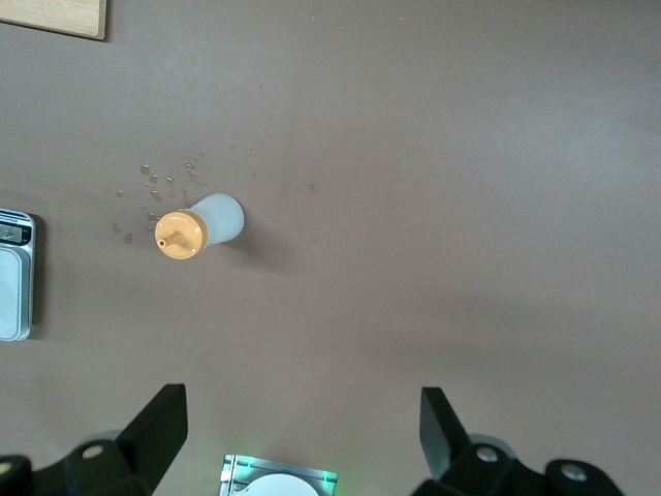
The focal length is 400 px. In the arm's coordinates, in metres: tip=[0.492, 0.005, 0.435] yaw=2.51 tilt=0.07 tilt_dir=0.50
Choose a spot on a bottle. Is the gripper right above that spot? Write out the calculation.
Bottle: at (214, 221)
Where the gripper would land: (331, 237)
Offset right in the image ~ -0.138 m
Offset up in the image ~ 0.036 m
Image right, in the arm's axes = (cos(yaw), sin(yaw)) = (cos(2.51), sin(2.51)) = (-0.807, 0.590)
Image up, in the arm's axes = (-sin(yaw), cos(yaw)) = (-0.590, -0.807)
Move = offset right * image right + offset up * image up = -0.138 * (-0.807, 0.590) + 0.036 * (-0.590, -0.807) = (0.090, -0.110) m
Goal = tip + move = (0.492, 0.005) + (0.090, -0.110) = (0.582, -0.105) m
Distance to move = sqrt(0.090**2 + (-0.110)**2) = 0.142 m
Lined up (within 0.02 m)? 0.142 >= 0.02, so no
